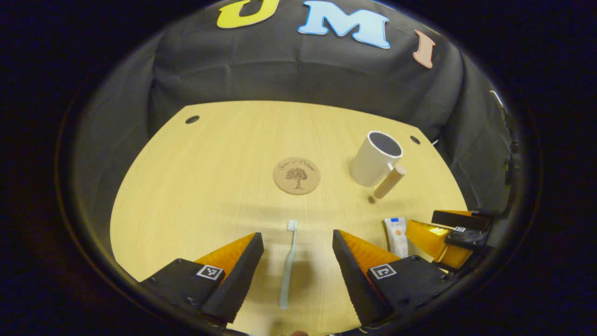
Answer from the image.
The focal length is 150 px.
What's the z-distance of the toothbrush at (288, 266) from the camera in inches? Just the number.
7.5
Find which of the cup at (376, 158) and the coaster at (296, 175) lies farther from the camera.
coaster
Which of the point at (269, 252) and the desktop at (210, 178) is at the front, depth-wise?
point at (269, 252)
